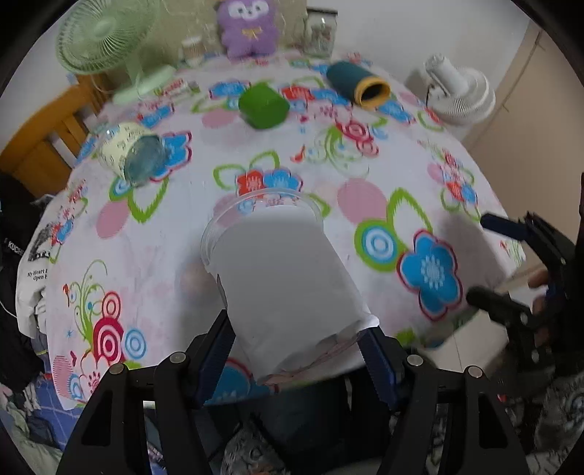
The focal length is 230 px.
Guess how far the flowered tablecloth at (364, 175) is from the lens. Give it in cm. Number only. 23.6
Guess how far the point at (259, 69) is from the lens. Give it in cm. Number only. 33.5
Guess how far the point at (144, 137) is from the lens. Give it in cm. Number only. 17.7
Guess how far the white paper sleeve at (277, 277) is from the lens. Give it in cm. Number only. 8.6
